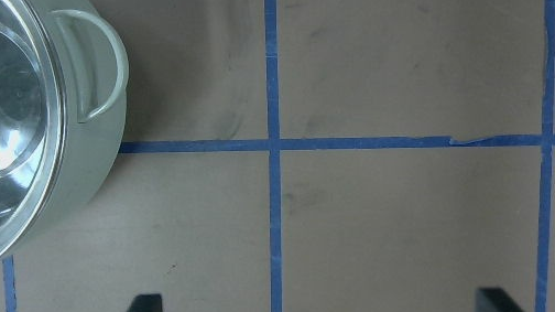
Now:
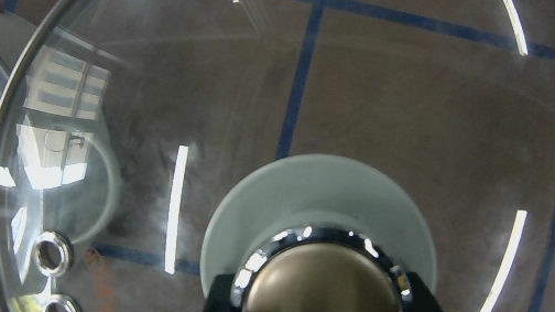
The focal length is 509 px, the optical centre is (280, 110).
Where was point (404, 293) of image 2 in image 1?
moved
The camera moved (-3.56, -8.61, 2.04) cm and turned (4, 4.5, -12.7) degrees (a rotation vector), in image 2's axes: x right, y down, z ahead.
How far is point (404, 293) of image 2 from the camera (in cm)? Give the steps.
Match in image 1: it moved, so can't triangulate
Depth by eye ≈ 13.6 cm
